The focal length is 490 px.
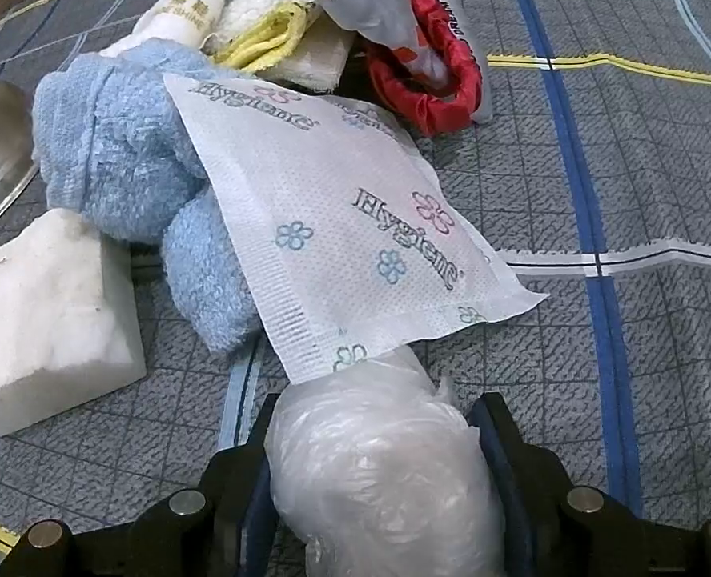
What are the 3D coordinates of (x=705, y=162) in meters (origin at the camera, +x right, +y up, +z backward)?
(0.136, 0.049, -0.152)

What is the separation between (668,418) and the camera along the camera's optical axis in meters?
0.11

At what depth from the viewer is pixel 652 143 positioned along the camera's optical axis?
16.0cm

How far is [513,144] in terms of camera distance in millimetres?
170

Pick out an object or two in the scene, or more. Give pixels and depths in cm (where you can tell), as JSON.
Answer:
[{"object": "crumpled clear plastic bag", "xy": [384, 531]}, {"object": "light blue towel", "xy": [120, 155], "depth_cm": 12.0}, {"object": "red satin scrunchie", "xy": [432, 59], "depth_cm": 14.4}, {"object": "white foam block", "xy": [44, 331], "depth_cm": 12.6}, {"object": "small white tube", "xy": [184, 15], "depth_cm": 18.2}, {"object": "white-and-yellow cloth", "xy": [272, 3]}]

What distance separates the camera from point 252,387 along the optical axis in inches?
5.37

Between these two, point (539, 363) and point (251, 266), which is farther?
point (539, 363)

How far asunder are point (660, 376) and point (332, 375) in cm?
8.9

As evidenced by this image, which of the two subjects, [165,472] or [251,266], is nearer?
[251,266]

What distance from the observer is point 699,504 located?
94 mm

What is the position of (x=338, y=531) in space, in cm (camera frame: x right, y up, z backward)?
(-0.3, -4.2, -7.9)

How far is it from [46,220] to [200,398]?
8.7 centimetres

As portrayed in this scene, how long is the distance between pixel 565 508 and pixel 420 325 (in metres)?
0.05

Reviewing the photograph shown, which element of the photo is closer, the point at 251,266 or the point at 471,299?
the point at 251,266

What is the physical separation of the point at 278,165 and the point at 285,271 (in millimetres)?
27

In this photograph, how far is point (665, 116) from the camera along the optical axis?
0.17 m

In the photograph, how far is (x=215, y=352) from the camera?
0.14m

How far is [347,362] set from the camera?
0.304 feet
